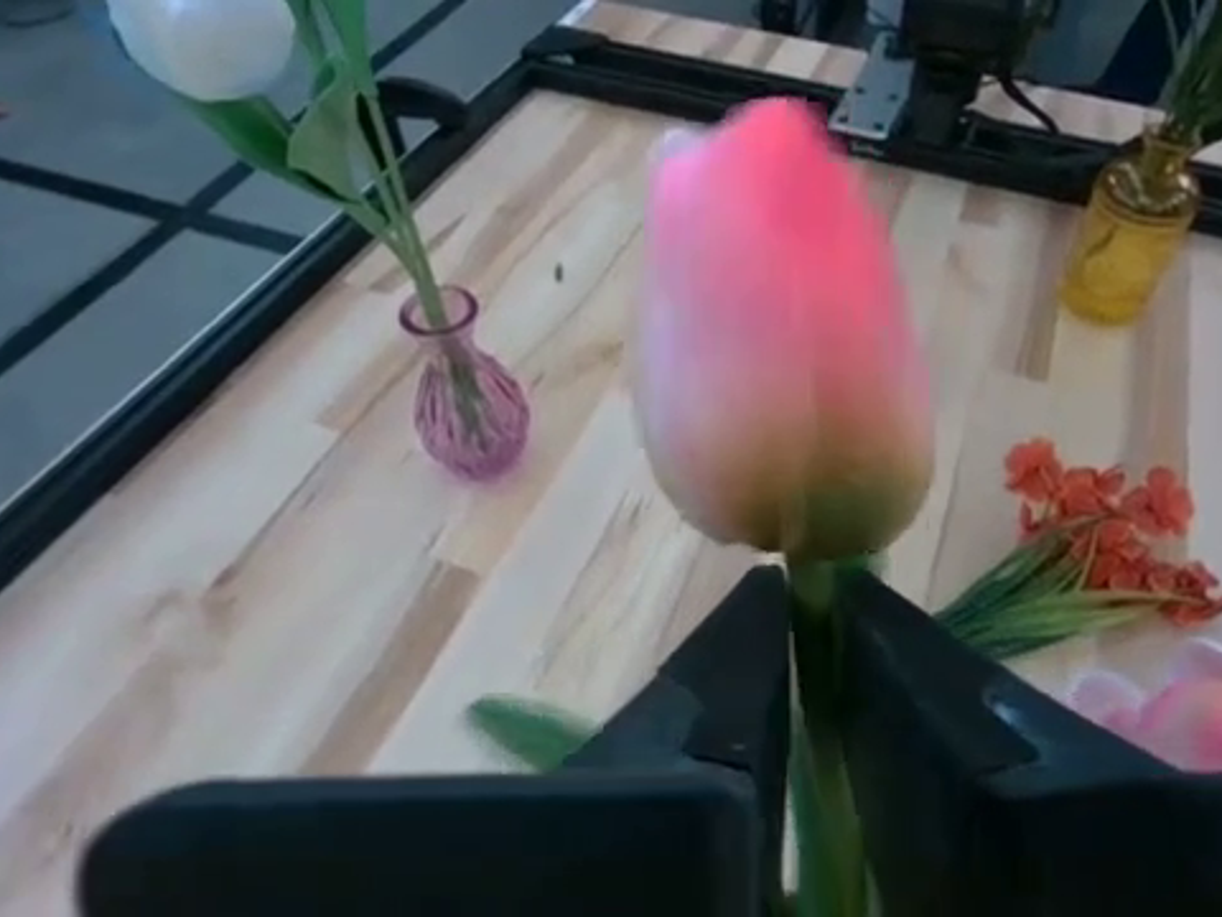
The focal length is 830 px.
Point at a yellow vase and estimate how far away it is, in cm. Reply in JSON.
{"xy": [1141, 207], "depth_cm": 51.9}
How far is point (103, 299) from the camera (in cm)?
180.7
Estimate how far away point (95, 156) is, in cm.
214.2
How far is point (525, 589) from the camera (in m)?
0.43
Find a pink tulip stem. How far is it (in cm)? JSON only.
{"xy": [823, 813], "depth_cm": 10.2}
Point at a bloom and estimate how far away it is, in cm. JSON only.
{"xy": [212, 47], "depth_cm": 18.7}
